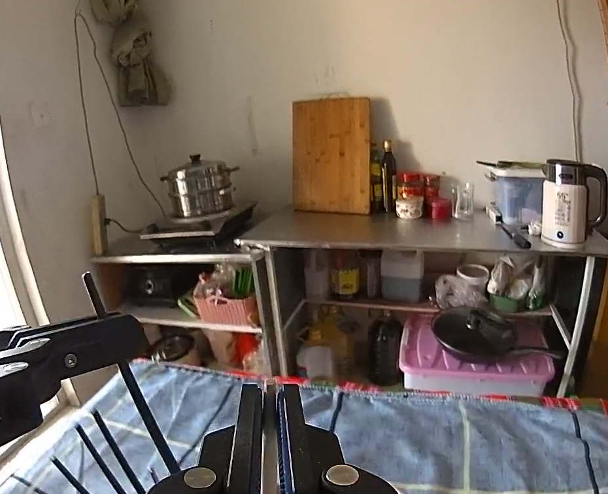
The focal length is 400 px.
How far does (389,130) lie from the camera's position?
146.6 cm

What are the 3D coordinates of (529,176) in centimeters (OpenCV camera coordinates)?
(71.7, -24.1, 112.3)

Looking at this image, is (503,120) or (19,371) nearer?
(19,371)

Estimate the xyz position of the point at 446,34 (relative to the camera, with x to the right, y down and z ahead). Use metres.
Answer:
(0.539, -0.801, 1.288)

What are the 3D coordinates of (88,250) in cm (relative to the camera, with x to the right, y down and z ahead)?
(-83.7, -0.2, 141.8)

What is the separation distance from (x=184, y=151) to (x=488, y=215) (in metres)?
1.290

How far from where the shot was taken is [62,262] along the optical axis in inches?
51.41

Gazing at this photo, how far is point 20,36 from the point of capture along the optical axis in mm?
1034

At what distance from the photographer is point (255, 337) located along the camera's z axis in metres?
1.564

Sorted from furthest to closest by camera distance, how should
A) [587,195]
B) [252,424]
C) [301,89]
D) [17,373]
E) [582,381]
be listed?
[301,89] → [582,381] → [587,195] → [252,424] → [17,373]

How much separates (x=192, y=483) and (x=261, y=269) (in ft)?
3.956

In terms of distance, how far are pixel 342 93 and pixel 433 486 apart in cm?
140.0

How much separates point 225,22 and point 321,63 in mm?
462

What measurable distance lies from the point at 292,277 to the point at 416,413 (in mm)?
1020

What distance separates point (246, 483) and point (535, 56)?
1.628 metres

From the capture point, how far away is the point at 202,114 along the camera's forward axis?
5.432 ft

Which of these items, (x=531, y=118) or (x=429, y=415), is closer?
(x=429, y=415)

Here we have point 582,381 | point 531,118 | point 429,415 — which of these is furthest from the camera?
point 531,118

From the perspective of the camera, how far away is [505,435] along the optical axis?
15.94 inches

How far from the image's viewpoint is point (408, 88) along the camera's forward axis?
1396 millimetres

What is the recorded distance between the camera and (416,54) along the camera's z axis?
53.09 inches

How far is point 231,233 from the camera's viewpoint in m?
1.389

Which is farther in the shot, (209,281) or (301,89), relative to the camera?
(301,89)
